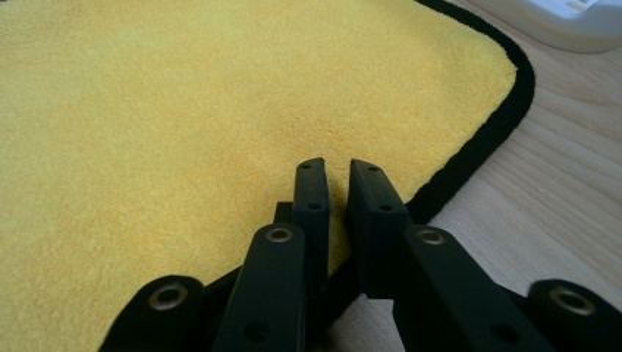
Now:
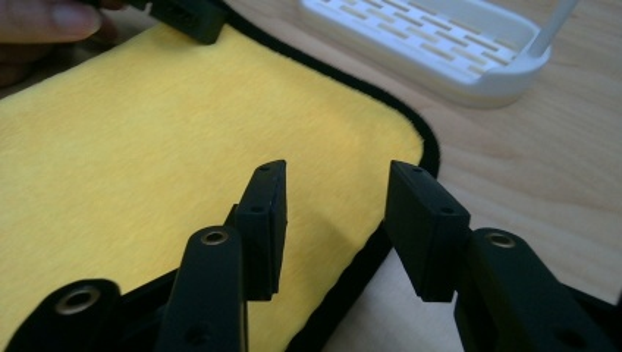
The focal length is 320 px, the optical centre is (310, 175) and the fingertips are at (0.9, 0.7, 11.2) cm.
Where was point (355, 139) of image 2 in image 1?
[437, 63]
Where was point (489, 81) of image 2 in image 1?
[590, 17]
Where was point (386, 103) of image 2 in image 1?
[475, 28]
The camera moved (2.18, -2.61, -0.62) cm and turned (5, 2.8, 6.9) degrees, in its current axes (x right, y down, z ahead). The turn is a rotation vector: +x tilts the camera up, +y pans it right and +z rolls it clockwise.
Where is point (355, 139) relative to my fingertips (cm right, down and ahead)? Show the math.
In image 1: (437, 63)
Lens distortion: small
Without the rotation = (437, 63) rotated by (-5, -2.8, -6.9) degrees = (404, 82)
Shift in y = 82 − 139 = -57 px
Pixels from centre = 82 − 175 = -93 px
Depth = (focal length × move down − pixels from centre × move ahead) / shift = (320 × (-2.61) − (-93) × (-0.62)) / (-57) = (-835.2 − 57.66) / (-57) = -892.86 / (-57) = 15.7 cm
Right of the camera = (x − centre x) × depth / focal length = (355 − 310) × 15.7 / 320 = 2.2 cm
Down from the camera = (y − centre y) × depth / focal length = (139 − 175) × 15.7 / 320 = -1.8 cm
From the fingertips = (right, down, depth) − fingertips = (2.2, -1.8, 15.7) − (0.9, 0.7, 11.2) = (1.3, -2.5, 4.5) cm
Between the fingers? no
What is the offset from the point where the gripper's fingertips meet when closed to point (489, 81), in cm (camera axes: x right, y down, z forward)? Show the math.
In image 1: (590, 17)
Lens distortion: small
Without the rotation = (590, 17) rotated by (-5, -2.8, -6.9) degrees = (536, 27)
Shift in y = 27 − 81 = -54 px
Pixels from centre = 27 − 175 = -148 px
Depth = (focal length × move down − pixels from centre × move ahead) / shift = (320 × (-2.61) − (-148) × (-0.62)) / (-54) = (-835.2 − 91.76) / (-54) = -926.96 / (-54) = 17.2 cm
Right of the camera = (x − centre x) × depth / focal length = (489 − 310) × 17.2 / 320 = 9.6 cm
Down from the camera = (y − centre y) × depth / focal length = (81 − 175) × 17.2 / 320 = -5.1 cm
From the fingertips = (right, down, depth) − fingertips = (9.6, -5.1, 17.2) − (0.9, 0.7, 11.2) = (8.7, -5.8, 6.0) cm
Between the fingers? no
